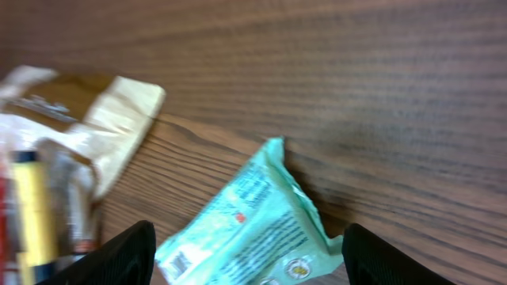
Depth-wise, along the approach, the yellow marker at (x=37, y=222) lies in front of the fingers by 0.07 metres.
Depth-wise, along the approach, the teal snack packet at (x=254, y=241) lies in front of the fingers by 0.04 metres.
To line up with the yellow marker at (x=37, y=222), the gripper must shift left.
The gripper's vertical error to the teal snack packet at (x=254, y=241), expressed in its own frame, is 0.04 metres down.
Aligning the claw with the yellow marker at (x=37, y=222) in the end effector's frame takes 0.15 metres left and 0.06 metres down.
